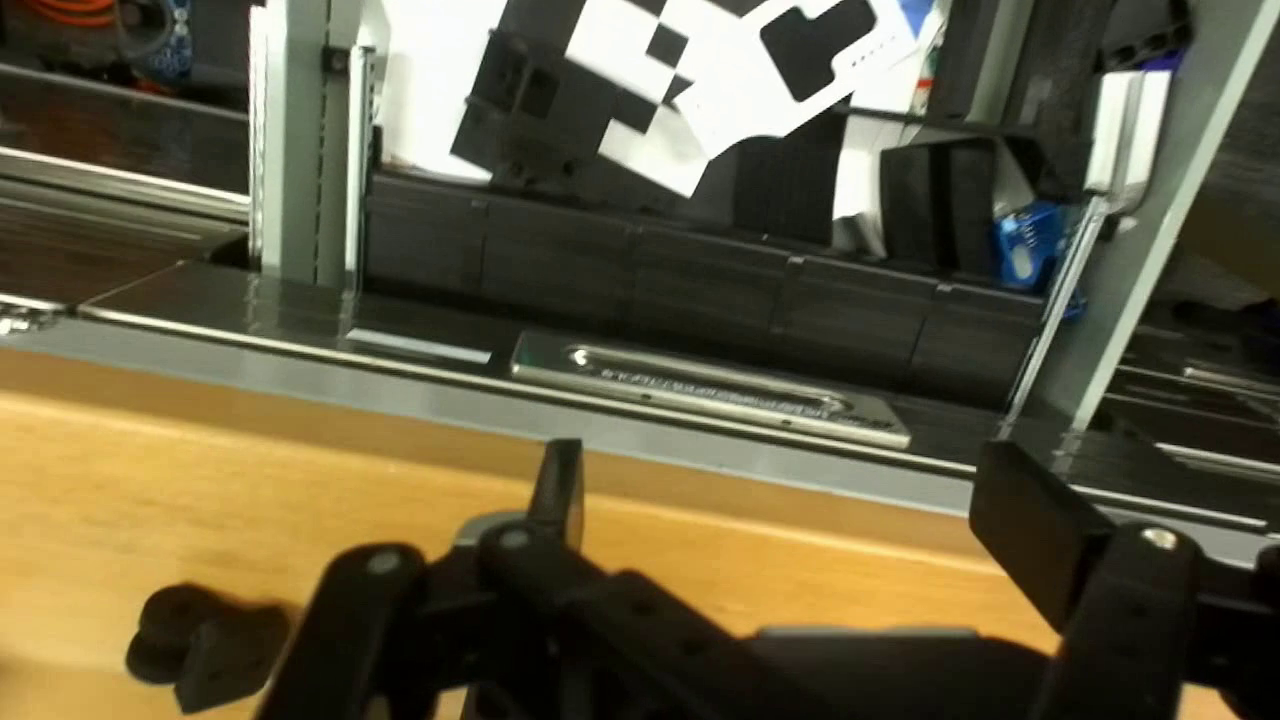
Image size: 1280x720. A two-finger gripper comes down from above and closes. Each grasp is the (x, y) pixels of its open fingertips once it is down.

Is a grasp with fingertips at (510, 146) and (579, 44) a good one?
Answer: No

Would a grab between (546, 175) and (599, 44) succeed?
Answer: Yes

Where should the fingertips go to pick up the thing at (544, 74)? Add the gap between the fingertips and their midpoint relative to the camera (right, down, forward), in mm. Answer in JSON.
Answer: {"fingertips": [[548, 165], [565, 44]], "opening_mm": 67, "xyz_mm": [-51, -150, 427]}

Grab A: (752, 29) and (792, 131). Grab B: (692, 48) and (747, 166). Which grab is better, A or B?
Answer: B

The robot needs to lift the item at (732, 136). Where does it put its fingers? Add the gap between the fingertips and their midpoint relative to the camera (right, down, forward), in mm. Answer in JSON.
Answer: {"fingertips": [[666, 66], [753, 166]], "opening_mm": 79, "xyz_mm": [40, -148, 439]}

